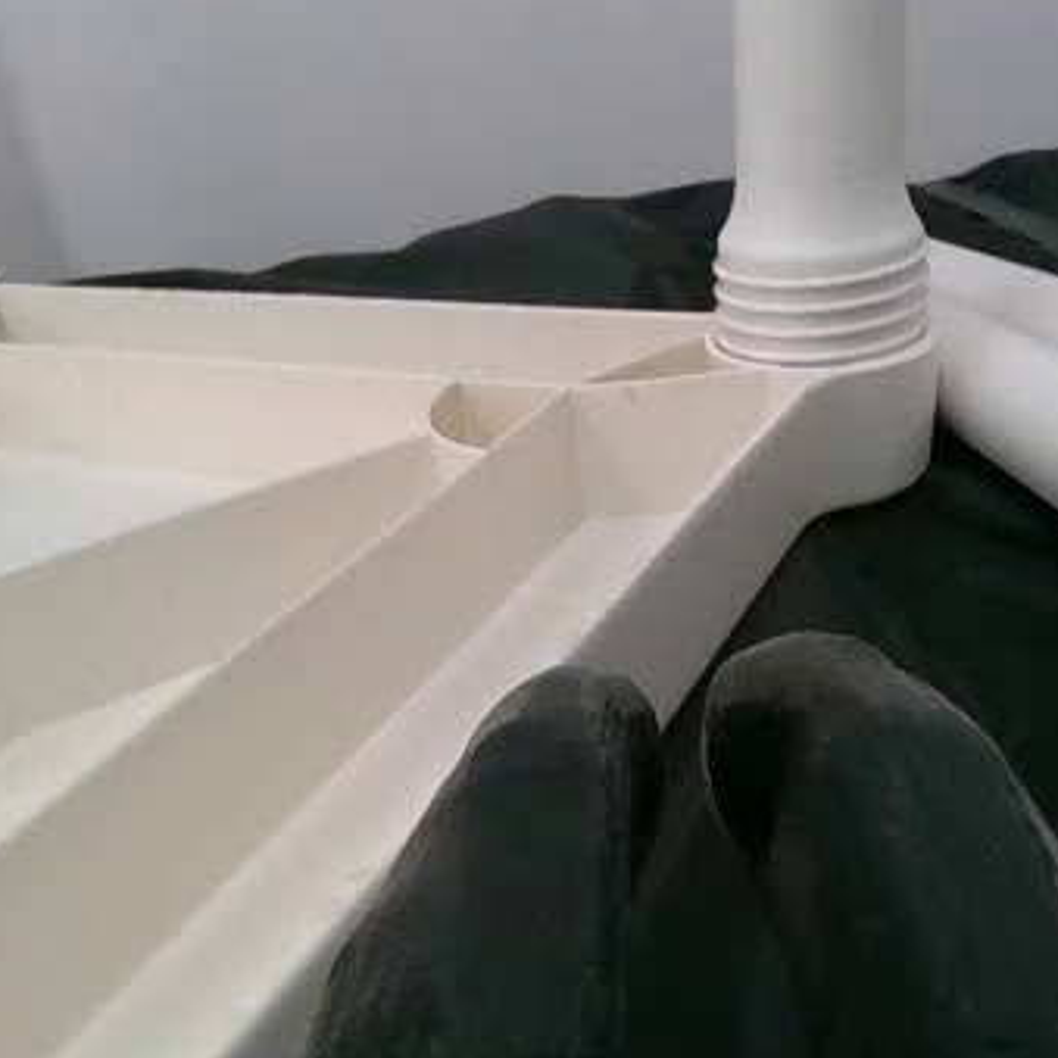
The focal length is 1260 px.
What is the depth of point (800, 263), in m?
0.229
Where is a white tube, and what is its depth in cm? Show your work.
Position in the image: (819, 244)
Edges: (738, 101), (903, 101)
Apparent span = 903 - 738 = 165 px
True span ≈ 2.9 cm
Distance = focal length * true span / apparent span = 1260 * 2.9 / 165 = 22.1 cm
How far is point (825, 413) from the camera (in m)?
0.246
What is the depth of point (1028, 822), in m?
0.074
